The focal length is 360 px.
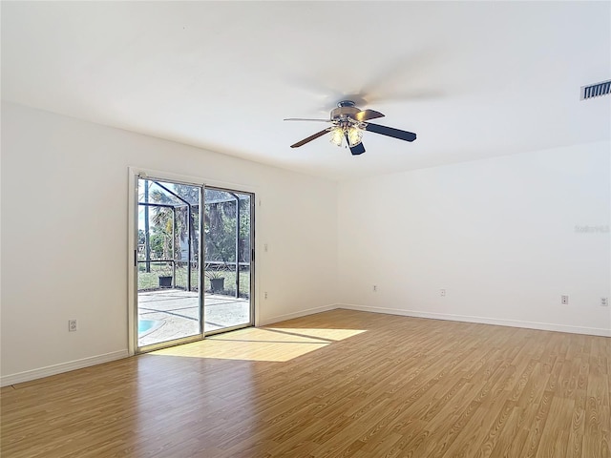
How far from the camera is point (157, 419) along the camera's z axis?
8.39 feet

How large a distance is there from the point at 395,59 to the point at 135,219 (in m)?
3.24

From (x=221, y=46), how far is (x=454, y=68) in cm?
171

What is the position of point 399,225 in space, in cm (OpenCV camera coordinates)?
(169, -6, 651)

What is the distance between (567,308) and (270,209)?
4499 millimetres

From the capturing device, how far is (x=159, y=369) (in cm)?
361

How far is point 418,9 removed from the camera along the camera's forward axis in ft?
6.68

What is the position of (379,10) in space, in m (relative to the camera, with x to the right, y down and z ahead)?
(0.42, -1.24, 2.06)

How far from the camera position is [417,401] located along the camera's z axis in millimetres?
2840

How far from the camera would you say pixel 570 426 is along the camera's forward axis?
240cm

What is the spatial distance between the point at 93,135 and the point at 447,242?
5219mm

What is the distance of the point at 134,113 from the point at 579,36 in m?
3.66

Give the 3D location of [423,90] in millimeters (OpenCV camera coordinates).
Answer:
(1006, -1185, 3090)

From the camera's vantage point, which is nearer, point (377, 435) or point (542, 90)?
point (377, 435)

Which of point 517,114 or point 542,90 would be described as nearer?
point 542,90

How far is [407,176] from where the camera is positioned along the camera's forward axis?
644 centimetres

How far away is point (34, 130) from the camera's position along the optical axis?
3449 mm

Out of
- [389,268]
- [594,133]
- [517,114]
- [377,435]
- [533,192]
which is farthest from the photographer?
[389,268]

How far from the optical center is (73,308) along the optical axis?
3645 millimetres

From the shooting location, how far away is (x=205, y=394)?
298cm

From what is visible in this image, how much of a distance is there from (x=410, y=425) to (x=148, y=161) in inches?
151

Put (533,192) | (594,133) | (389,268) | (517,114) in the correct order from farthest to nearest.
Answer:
(389,268)
(533,192)
(594,133)
(517,114)

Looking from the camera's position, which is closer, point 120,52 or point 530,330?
point 120,52
